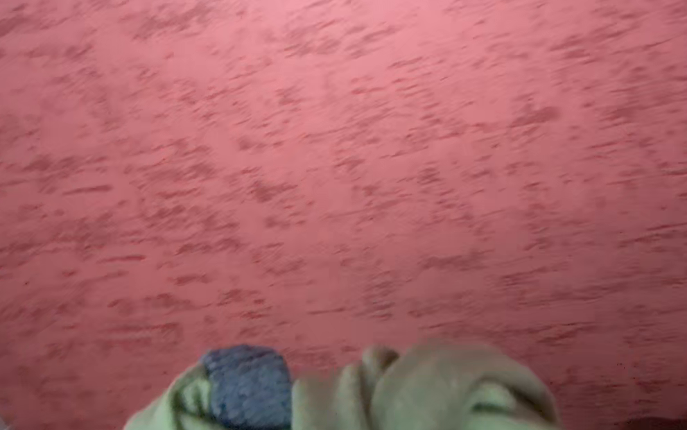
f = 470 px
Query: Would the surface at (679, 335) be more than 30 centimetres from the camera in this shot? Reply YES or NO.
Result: YES
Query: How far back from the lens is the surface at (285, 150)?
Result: ~18.7 inches
